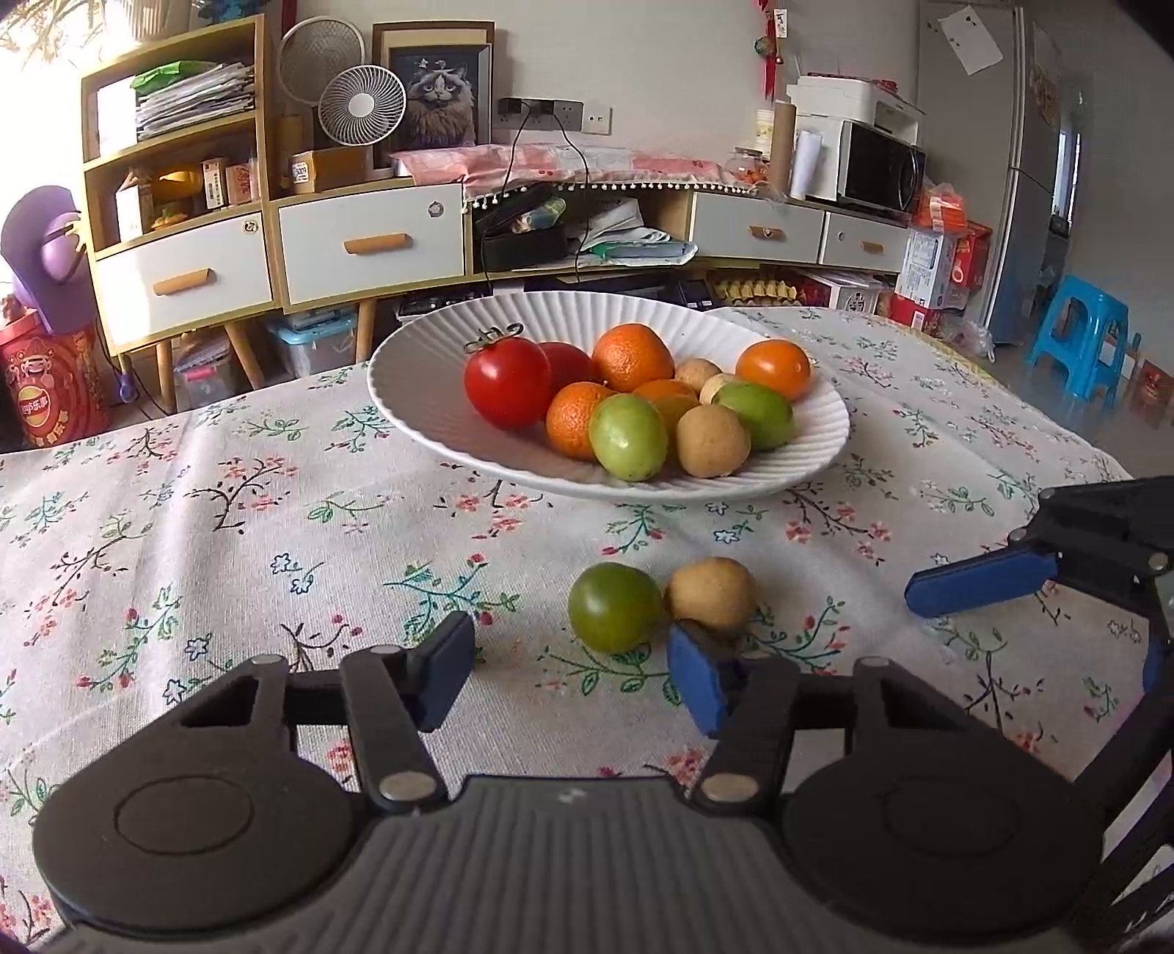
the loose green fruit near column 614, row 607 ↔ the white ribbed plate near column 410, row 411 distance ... 0.10 meters
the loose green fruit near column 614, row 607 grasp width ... 0.03 meters
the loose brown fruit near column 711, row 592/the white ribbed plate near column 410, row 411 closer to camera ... the loose brown fruit
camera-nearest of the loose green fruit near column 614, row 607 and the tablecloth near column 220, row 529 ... the loose green fruit
